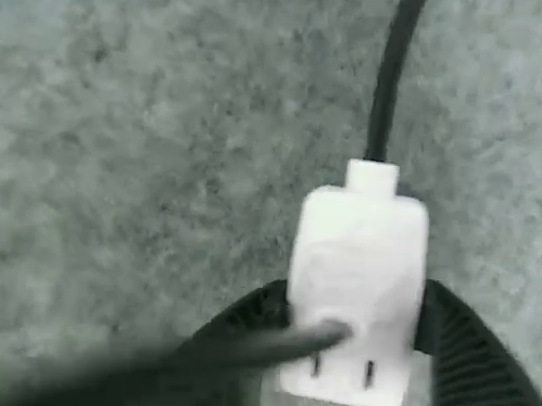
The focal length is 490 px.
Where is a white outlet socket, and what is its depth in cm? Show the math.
Location: (360, 245)
Opposite edges: (336, 401), (375, 161)
Apparent size = √((375 − 336)² + (401 − 161)²) = 243 px
True size ≈ 5.8 cm
Distance = focal length × true size / apparent size = 490 × 5.8 / 243 = 11.7 cm
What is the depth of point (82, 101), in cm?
12.3
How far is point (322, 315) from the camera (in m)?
0.116
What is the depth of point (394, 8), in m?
0.130
